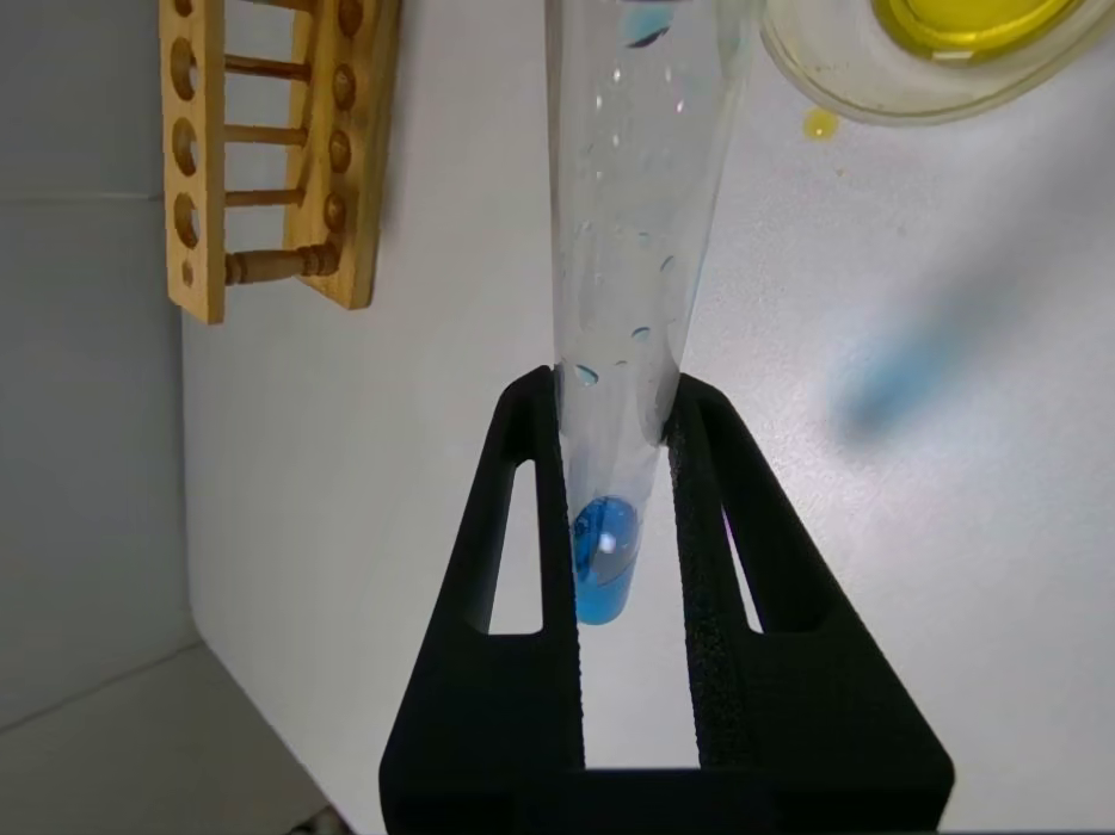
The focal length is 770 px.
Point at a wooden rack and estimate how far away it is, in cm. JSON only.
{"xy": [333, 135], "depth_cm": 36.4}
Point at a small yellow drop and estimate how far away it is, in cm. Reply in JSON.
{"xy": [821, 121], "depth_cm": 22.5}
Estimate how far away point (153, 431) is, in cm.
59.8
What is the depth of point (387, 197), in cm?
36.7
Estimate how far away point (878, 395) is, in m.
0.23
